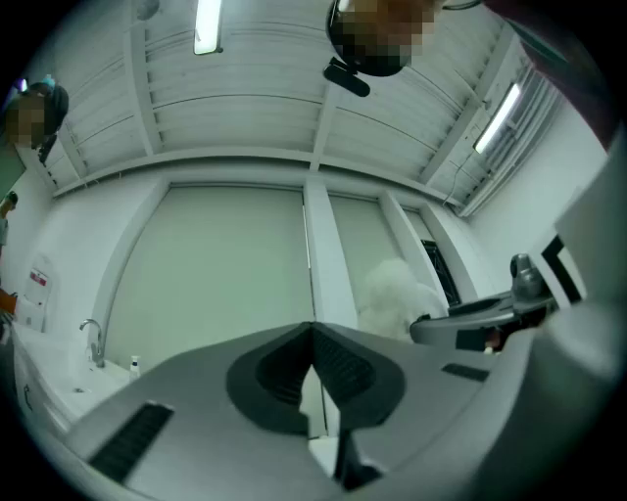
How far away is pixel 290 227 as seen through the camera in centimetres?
130.3

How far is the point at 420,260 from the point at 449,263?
0.89 metres

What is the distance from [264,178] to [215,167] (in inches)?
22.10

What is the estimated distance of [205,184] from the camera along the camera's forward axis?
1353mm

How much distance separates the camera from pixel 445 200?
83.49 inches

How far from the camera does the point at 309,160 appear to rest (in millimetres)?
1503

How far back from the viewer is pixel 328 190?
1.72 m

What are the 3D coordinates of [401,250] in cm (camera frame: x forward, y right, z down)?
(146.8, 93.3, -0.4)

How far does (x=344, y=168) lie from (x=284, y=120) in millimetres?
936

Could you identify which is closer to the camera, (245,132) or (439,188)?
(245,132)

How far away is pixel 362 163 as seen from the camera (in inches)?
63.04

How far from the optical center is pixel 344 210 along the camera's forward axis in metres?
1.60

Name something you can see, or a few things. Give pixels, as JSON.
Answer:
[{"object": "duster", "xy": [393, 293]}]

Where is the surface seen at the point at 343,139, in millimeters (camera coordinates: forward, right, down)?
(1500, 339, -1339)

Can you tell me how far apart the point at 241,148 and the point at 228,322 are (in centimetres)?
159.9

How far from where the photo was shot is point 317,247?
1043 mm

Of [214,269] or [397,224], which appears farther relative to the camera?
[397,224]

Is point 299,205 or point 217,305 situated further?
point 299,205
